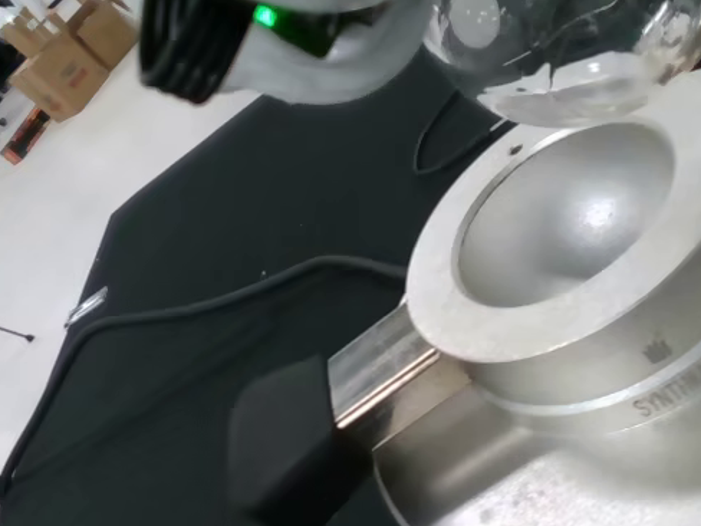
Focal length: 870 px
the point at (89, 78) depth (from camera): 543.7 centimetres.
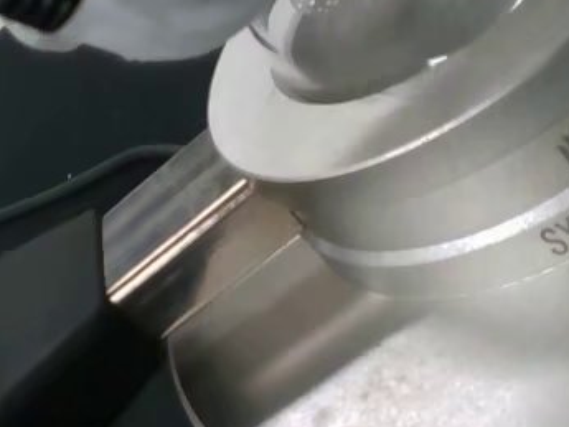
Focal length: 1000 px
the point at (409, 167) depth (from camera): 12.4 centimetres.
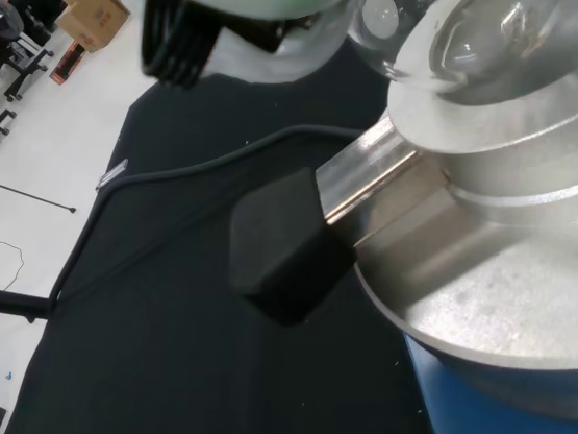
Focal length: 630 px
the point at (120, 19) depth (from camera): 538.4 centimetres.
